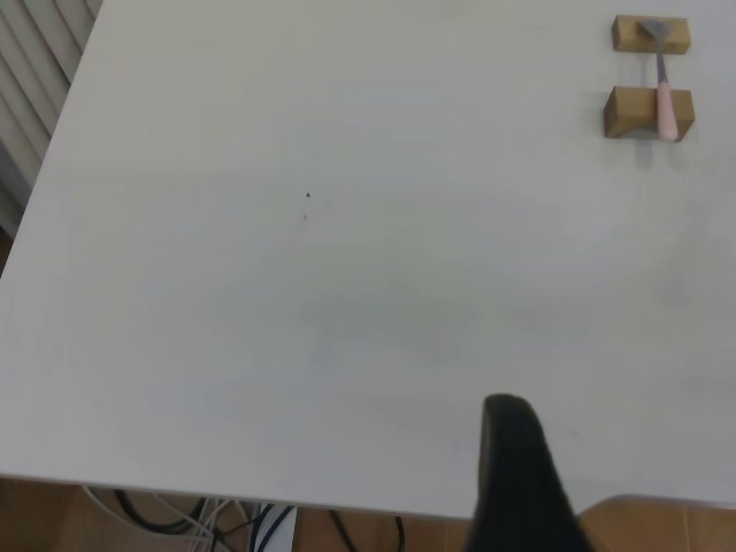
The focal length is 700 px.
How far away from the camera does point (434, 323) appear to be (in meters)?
0.515

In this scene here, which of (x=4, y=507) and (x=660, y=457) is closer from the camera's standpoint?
(x=660, y=457)

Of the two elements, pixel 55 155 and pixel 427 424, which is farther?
pixel 55 155

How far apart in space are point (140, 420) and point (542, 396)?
0.911ft

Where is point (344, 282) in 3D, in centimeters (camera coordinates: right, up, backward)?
(-2.4, 0.1, -53.2)

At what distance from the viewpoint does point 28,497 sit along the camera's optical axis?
1302 mm

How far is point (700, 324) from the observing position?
508 mm

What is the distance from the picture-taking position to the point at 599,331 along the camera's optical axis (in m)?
0.508

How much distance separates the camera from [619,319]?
20.15 inches

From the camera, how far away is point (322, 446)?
1.569 ft

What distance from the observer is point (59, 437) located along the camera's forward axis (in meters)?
0.487

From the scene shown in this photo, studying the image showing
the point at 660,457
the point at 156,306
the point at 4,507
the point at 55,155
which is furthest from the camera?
the point at 4,507

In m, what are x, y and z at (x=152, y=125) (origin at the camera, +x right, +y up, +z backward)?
(-0.190, 0.135, -0.603)

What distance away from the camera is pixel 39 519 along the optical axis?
50.56 inches

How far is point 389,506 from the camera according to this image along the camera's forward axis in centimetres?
46.0

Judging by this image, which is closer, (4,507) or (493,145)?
(493,145)

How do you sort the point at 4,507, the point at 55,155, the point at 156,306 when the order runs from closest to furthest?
the point at 156,306
the point at 55,155
the point at 4,507

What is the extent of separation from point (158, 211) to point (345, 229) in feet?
0.497

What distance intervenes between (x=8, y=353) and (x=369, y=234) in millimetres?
278

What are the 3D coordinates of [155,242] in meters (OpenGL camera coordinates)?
(-0.172, 0.033, -0.553)

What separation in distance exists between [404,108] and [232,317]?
233 millimetres

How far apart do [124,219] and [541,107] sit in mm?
354

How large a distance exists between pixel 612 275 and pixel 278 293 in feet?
0.819
